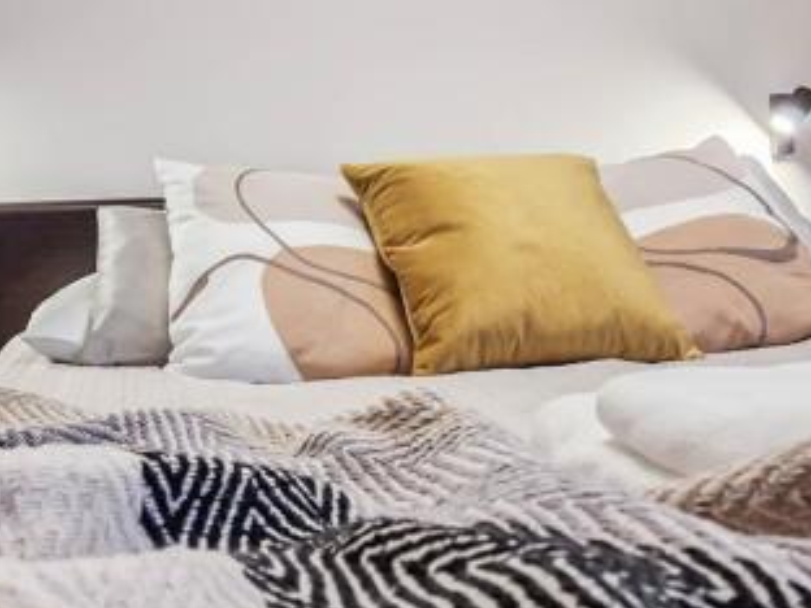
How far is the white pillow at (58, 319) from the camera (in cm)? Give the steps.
Endpoints: (91, 273), (61, 363)
Real span: about 14.4 cm
Apparent span = sqrt((91 - 61)^2 + (363 - 273)^2) = 95 px
Focal length: about 1050 px
Distance = focal length * real span / apparent span = 1050 * 14.4 / 95 = 159.2 cm
